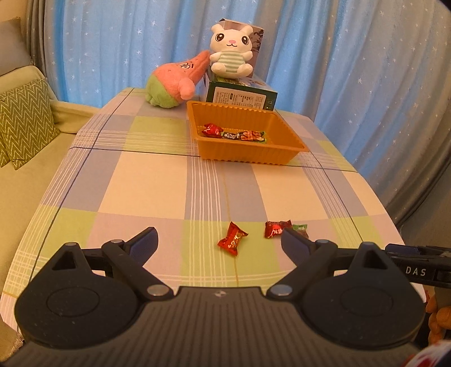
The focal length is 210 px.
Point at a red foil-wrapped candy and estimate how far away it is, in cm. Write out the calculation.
Location: (229, 244)
Edges: (226, 250), (239, 228)
Size in the image = √((239 − 226)² + (250 − 228)²) = 26 px
True size ≈ 3.9 cm
Depth = focal length × true size / size in the image = 210 × 3.9 / 26 = 31.5 cm
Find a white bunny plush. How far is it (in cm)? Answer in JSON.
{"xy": [230, 46], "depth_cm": 50.3}
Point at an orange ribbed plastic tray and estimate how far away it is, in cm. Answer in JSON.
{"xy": [276, 149], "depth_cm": 44.1}
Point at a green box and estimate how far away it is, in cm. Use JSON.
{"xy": [245, 92], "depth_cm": 55.3}
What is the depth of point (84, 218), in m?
0.281
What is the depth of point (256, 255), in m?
0.303
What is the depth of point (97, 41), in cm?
79.7
